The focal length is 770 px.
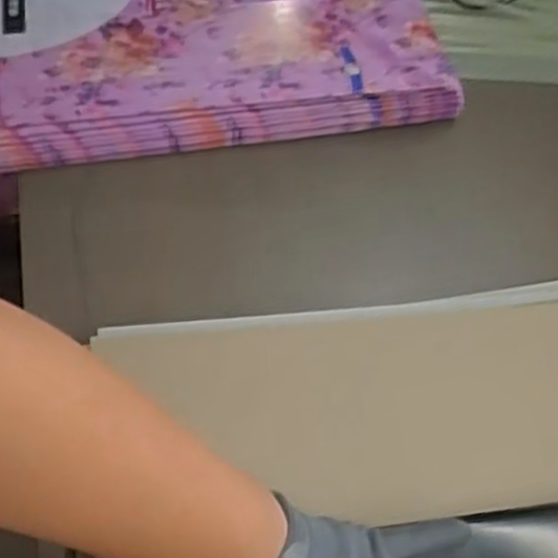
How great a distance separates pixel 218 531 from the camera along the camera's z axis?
0.346 meters

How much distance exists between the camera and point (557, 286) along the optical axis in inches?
23.44

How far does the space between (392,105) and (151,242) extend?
23.2 cm

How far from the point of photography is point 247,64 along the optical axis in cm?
64.2

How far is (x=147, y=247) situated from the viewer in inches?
22.87

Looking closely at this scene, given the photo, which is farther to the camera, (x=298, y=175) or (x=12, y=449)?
(x=298, y=175)

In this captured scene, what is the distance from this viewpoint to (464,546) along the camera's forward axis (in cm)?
45.8

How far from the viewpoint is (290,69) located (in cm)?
64.0

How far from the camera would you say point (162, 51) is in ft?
2.124

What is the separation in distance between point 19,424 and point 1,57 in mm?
463

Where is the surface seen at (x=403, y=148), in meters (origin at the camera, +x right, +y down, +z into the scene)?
(0.105, -0.110, 0.658)

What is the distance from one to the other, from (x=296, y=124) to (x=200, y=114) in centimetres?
8.0

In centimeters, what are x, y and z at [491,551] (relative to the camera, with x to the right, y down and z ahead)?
(12.6, 16.2, 45.9)

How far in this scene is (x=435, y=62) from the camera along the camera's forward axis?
652 millimetres

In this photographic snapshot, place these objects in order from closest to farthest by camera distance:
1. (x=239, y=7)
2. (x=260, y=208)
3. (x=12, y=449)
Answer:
(x=12, y=449) < (x=260, y=208) < (x=239, y=7)

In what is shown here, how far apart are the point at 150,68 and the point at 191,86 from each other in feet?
0.134

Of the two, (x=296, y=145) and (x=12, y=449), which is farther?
(x=296, y=145)

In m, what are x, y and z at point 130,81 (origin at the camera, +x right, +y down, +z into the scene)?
(-0.121, -0.160, 0.628)

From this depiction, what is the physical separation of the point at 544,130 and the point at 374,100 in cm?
15.5

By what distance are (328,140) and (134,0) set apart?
0.694ft

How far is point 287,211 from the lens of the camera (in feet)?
1.993

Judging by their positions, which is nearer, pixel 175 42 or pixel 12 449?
pixel 12 449

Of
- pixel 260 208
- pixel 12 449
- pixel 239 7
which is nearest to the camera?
pixel 12 449
